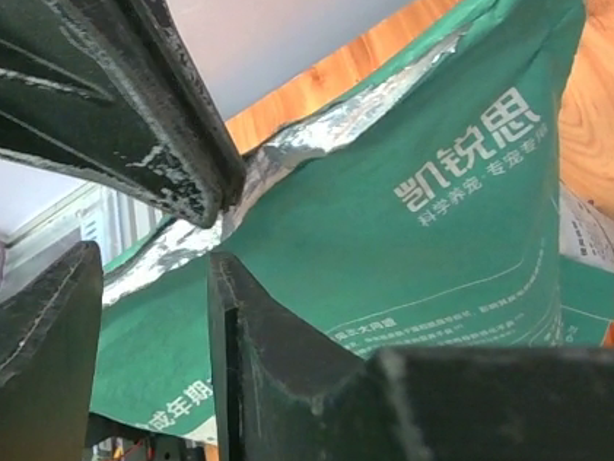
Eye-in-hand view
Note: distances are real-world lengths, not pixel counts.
<question>Kindly provide the distance between the spot at pixel (309,188) and the spot at pixel (455,188).</question>
<answer>0.040 metres</answer>
<question>I'd like to know which is nearer the camera: the spot at pixel (180,121) or the spot at pixel (455,188).</question>
<answer>The spot at pixel (180,121)</answer>
<question>distance camera the spot at pixel (86,365)</question>
<answer>0.121 metres</answer>
<question>I need the depth offset of the spot at pixel (169,350) relative to the spot at pixel (263,328), please.</question>
<answer>0.113 metres</answer>
<question>Distance from the spot at pixel (180,121) to the spot at pixel (86,365)?</question>
<answer>0.054 metres</answer>
<question>Tell me how far into the scene the spot at pixel (400,266) sits, measured from the camera.</question>
<answer>0.186 metres</answer>
<question>Could you tell me how far apart the spot at pixel (169,350) and the spot at pixel (400,266) really are?</question>
<answer>0.080 metres</answer>
<question>What's the depth of the spot at pixel (309,188) in this frame?</question>
<answer>0.159 metres</answer>
